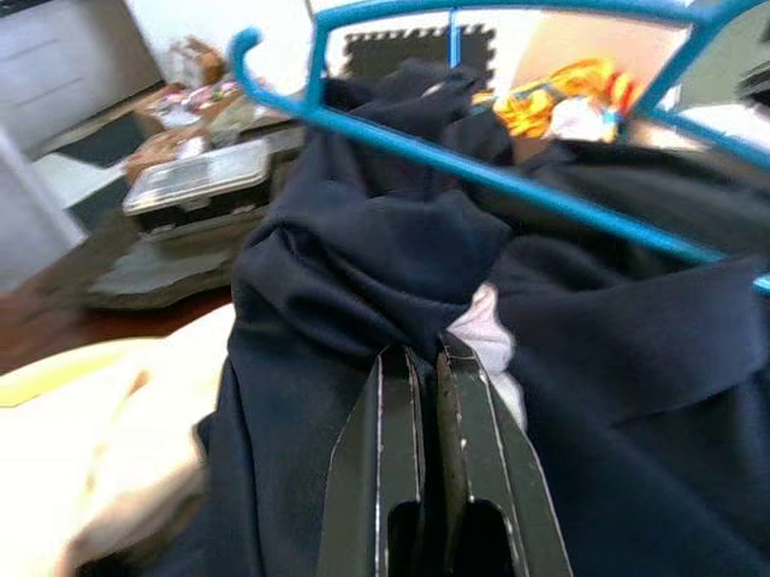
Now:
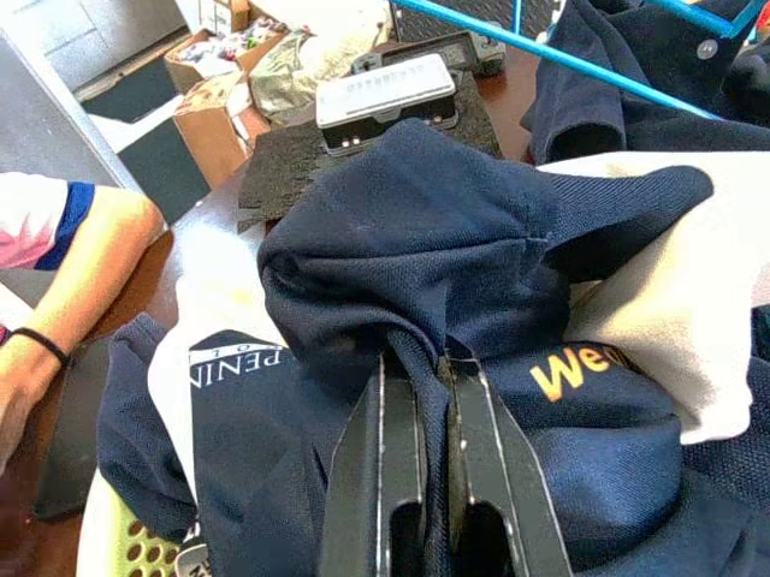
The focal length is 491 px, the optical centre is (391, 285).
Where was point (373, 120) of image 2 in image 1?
[182, 208]
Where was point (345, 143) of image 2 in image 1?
[156, 230]
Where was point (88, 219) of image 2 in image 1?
out of view
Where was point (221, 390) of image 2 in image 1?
out of view
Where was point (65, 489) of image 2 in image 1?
out of view
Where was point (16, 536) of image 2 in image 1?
out of view
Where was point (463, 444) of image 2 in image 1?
on the gripper
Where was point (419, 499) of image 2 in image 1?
on the gripper
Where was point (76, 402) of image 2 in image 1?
out of view
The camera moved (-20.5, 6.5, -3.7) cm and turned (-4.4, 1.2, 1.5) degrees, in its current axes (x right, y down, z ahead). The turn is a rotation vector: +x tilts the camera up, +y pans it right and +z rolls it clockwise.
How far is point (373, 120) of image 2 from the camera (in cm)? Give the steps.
Match in image 1: (182, 208)
Lens distortion: small
Corrected for the turn = (182, 208) rotated by (4.4, -1.2, -1.5) degrees = (164, 174)
Parallax in x = 164 - 373 = -209 px
Pixels from centre = 164 - 391 = -227 px
Depth = (focal length * move right - pixels from centre * move ahead) / parallax = (491 * (-20.5) - (-227) * (-3.7)) / (-209) = (-10065.5 - 839.9) / (-209) = -10905.4 / (-209) = 52.2 cm
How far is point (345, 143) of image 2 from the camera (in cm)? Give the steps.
Match in image 1: (156, 230)
Lens distortion: small
Corrected for the turn = (156, 230) rotated by (4.4, -1.2, -1.5) degrees = (139, 197)
Parallax in x = 139 - 345 = -206 px
Pixels from centre = 139 - 391 = -252 px
Depth = (focal length * move right - pixels from centre * move ahead) / parallax = (491 * (-20.5) - (-252) * (-3.7)) / (-206) = (-10065.5 - 932.4) / (-206) = -10997.9 / (-206) = 53.4 cm
